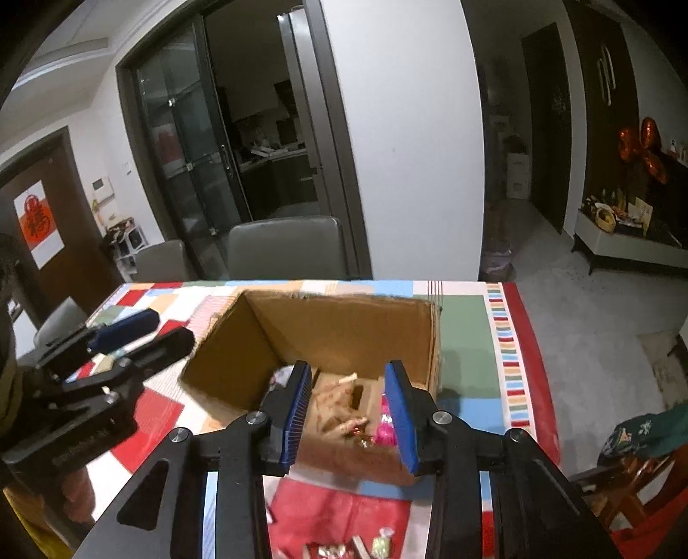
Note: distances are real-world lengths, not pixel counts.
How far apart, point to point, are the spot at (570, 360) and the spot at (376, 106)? 1.535 m
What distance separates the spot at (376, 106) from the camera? 0.917 m
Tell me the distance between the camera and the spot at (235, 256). 0.709 m
